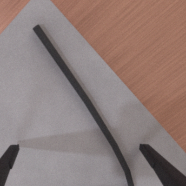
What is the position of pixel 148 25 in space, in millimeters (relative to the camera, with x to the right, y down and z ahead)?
(30, -38, 107)

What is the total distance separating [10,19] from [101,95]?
69mm

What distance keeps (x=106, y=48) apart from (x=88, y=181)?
93 millimetres

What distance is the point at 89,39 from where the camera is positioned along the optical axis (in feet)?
0.343

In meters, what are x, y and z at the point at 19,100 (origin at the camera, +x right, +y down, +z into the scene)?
(-0.046, 0.005, 0.107)

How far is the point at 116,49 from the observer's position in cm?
10.8

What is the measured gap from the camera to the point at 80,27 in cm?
10.2

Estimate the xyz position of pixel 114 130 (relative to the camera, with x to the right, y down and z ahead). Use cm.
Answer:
(1.3, 2.5, 12.2)

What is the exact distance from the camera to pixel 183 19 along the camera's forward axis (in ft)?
0.359

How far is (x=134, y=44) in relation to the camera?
109 millimetres

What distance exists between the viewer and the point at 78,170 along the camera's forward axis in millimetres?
127

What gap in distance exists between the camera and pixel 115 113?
0.389 feet

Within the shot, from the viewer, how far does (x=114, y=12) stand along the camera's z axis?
0.103 metres

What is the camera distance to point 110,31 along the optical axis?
0.105m
